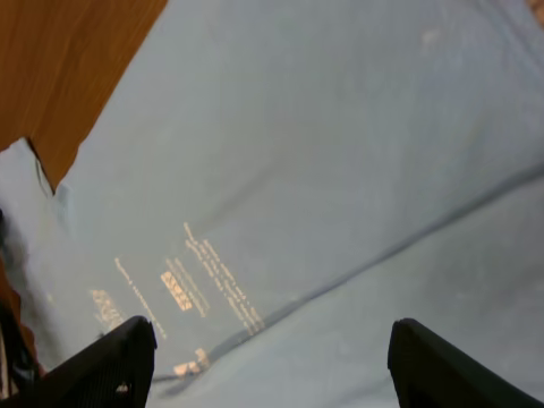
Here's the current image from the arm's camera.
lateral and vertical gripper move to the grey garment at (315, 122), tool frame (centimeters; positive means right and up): [+2.6, +2.1]
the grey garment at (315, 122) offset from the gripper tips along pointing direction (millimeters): 156
